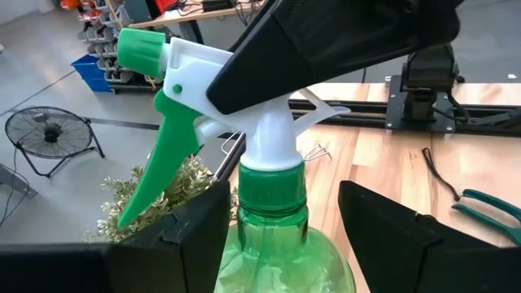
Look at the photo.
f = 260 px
The distance from the gripper fingertips to the green trigger at 159,154 is what?
Answer:
Distance is 5.4 cm.
